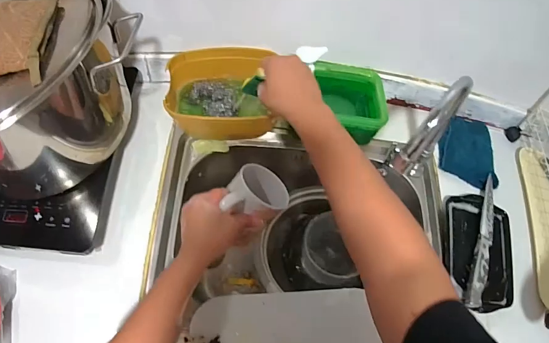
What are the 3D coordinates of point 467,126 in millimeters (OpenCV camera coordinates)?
(392, -104, 697)

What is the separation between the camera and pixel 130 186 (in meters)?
0.572

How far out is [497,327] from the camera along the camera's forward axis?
50.5 centimetres

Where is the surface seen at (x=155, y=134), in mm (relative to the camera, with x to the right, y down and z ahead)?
(-202, -67, 629)

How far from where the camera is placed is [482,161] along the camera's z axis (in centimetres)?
65.9

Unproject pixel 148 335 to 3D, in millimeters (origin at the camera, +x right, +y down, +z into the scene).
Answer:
(-126, 164, 341)

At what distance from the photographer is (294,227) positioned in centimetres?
71.4

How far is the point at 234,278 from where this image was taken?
2.268ft

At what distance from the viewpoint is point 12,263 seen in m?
0.475

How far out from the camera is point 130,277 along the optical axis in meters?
0.494

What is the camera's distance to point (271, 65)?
0.471 meters

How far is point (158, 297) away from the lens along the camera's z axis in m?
0.376

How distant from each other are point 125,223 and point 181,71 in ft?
0.886
